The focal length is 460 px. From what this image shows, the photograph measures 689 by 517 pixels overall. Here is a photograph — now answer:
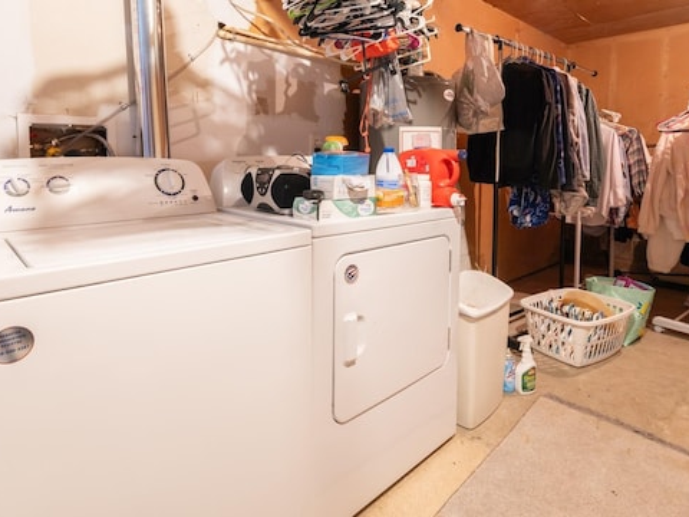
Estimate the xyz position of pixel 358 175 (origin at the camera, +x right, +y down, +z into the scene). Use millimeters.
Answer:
(40, -238, 1329)

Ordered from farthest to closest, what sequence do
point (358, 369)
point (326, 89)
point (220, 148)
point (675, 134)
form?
1. point (675, 134)
2. point (326, 89)
3. point (220, 148)
4. point (358, 369)

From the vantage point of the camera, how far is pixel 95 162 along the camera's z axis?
52.2 inches

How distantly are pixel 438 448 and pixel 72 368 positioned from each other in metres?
1.30

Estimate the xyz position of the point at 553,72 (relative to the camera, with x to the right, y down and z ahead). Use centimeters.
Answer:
(112, -100, 244)

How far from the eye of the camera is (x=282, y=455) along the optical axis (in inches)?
43.3

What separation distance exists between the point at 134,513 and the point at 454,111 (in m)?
2.22

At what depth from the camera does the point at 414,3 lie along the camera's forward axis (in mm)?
1555

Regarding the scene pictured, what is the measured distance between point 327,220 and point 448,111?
146 centimetres

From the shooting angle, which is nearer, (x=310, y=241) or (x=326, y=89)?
(x=310, y=241)

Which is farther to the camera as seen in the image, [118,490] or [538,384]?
[538,384]

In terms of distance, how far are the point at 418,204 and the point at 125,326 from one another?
98cm

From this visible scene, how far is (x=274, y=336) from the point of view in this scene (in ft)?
3.48

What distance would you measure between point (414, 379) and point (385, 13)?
44.7 inches

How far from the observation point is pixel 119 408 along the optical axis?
84 cm

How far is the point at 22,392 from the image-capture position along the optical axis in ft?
2.42

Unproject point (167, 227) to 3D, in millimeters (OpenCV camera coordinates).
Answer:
(-459, -80, 1218)

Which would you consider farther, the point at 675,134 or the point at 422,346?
the point at 675,134

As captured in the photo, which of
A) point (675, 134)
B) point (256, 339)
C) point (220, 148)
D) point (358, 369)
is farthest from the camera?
point (675, 134)

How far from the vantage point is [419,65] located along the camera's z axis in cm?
215

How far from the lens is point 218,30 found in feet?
5.96

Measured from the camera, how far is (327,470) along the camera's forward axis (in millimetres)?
1251

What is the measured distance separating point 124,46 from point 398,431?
1.58 meters
